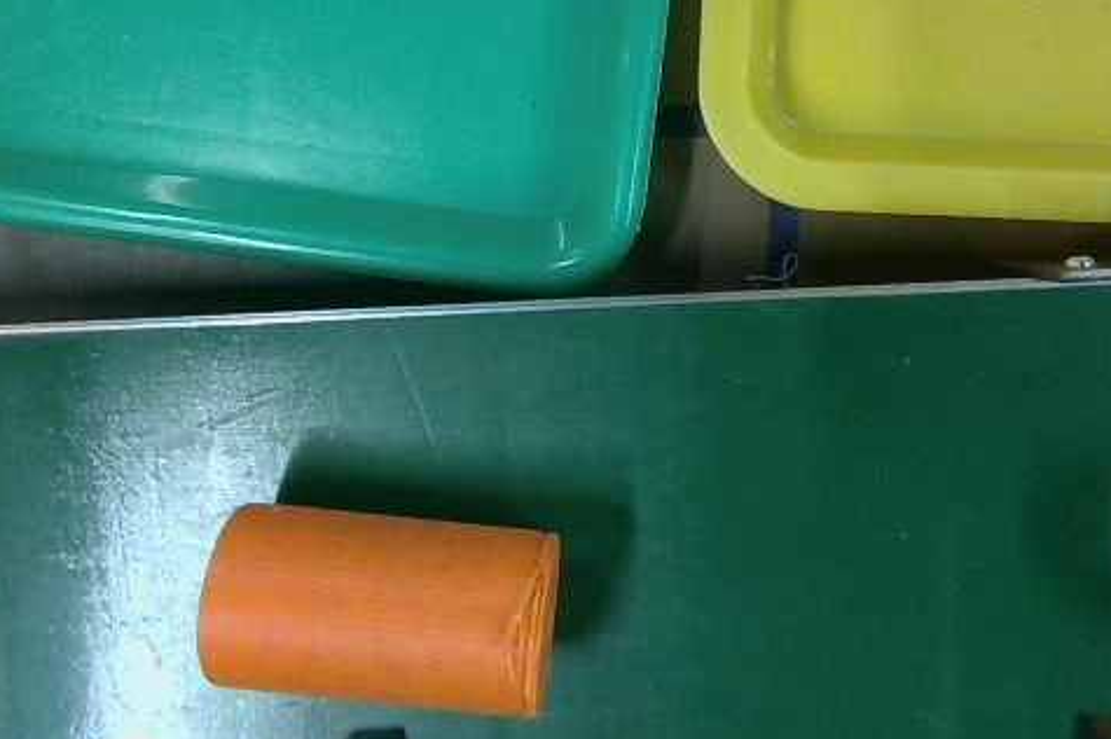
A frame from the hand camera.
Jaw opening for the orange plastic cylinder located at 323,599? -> 4.4 cm
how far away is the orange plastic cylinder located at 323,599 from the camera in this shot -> 25.7 cm
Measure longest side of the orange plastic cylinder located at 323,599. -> 8.2 cm
